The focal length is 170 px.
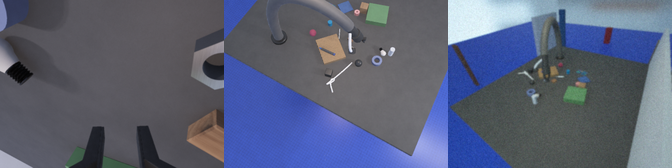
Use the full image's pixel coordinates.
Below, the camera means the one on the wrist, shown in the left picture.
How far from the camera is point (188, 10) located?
0.265ft

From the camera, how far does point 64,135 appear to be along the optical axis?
26.6 centimetres

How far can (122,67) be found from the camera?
4.88 inches

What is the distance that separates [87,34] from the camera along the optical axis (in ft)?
0.386

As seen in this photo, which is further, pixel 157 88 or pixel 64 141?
pixel 64 141

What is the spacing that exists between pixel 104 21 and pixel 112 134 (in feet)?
0.445

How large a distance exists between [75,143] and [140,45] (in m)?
0.217

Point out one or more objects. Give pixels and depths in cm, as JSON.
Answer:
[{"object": "block", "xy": [223, 137], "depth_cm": 10.4}, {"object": "bulb", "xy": [2, 58], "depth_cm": 15.0}]

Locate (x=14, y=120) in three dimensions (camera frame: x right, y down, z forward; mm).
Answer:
(-186, 70, 327)

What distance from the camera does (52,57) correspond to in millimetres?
151

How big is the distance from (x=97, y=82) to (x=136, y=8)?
7.4cm

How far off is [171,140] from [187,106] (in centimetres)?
5.4

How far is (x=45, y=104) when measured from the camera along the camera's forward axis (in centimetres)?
22.0

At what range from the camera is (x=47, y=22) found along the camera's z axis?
0.126m

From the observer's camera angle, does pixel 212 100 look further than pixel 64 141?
No

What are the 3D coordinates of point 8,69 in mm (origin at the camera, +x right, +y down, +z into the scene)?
(-93, -13, 155)

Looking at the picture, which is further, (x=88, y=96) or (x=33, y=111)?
(x=33, y=111)

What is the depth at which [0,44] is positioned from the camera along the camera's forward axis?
150 mm
